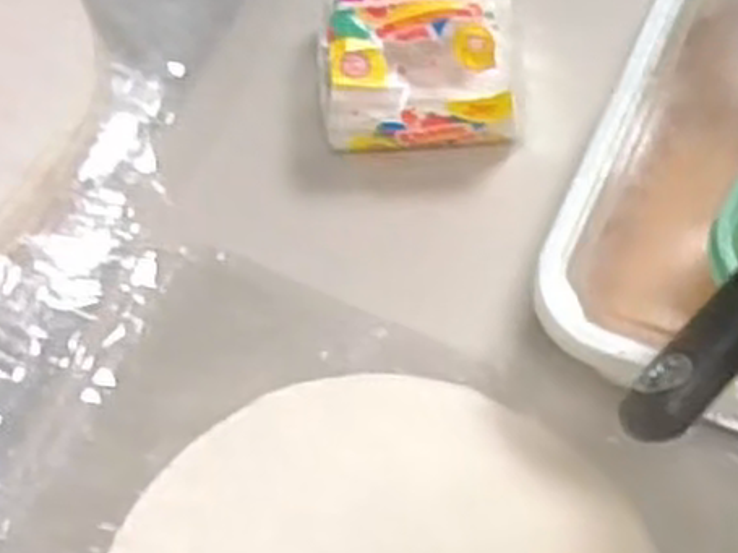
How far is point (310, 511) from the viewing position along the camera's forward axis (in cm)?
56.8

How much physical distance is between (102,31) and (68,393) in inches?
8.52

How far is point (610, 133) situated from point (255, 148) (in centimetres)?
22.4

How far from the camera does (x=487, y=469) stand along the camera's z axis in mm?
568

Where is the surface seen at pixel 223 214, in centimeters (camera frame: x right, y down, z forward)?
(-8.0, -3.4, 68.4)

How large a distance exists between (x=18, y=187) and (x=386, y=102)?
20.1 centimetres

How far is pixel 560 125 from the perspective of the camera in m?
0.682

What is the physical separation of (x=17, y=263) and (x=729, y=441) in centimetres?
37.8

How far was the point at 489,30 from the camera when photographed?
2.067 ft

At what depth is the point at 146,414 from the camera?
2.053ft

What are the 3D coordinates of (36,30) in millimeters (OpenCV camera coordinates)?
(-188, -140, 715)

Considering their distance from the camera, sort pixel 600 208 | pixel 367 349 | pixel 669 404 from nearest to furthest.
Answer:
pixel 669 404 < pixel 600 208 < pixel 367 349

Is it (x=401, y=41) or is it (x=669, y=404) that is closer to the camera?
(x=669, y=404)

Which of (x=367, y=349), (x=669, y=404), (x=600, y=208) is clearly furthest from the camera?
(x=367, y=349)

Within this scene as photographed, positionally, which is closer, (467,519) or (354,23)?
(467,519)

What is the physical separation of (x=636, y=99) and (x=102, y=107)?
0.290m

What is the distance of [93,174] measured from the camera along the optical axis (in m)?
0.667

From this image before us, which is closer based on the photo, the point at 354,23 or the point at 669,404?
the point at 669,404

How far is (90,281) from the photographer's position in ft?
2.172

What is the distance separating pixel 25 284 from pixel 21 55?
0.466 feet

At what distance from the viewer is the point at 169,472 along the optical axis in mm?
591

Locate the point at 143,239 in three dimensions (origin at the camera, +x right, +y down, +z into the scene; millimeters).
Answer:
(-122, -20, 673)

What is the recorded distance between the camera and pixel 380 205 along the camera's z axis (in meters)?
0.674
